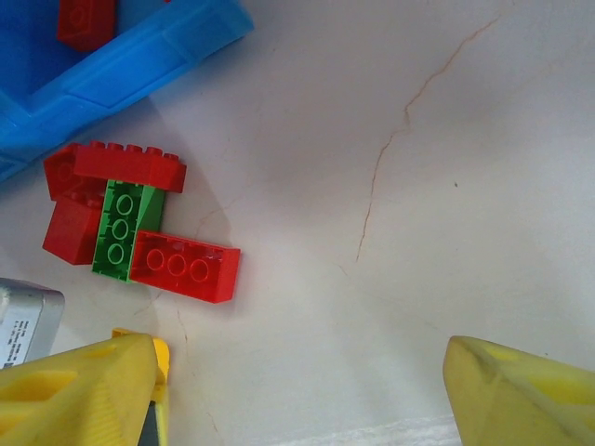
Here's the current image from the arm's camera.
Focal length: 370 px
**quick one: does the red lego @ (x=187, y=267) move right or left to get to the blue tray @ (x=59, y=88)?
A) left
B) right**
A) left

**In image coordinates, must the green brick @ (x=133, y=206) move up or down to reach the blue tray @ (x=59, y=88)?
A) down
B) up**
B) up

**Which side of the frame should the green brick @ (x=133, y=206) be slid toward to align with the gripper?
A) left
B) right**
B) right

